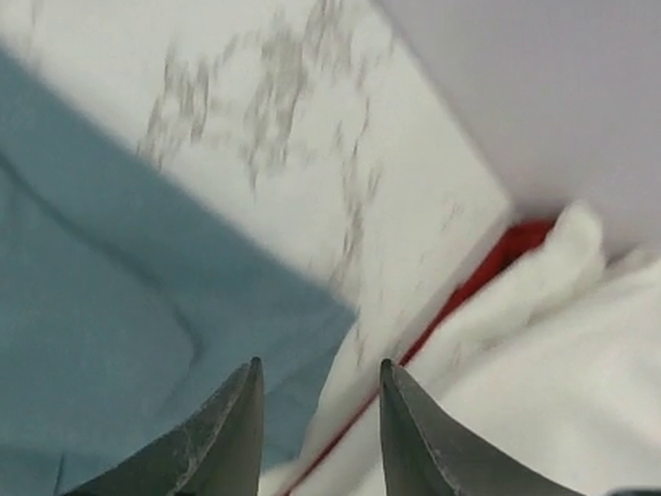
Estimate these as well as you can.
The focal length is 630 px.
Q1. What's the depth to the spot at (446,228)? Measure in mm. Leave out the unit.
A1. 339

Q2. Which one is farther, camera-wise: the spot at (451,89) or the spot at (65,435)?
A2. spot at (451,89)

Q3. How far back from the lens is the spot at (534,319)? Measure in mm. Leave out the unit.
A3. 311

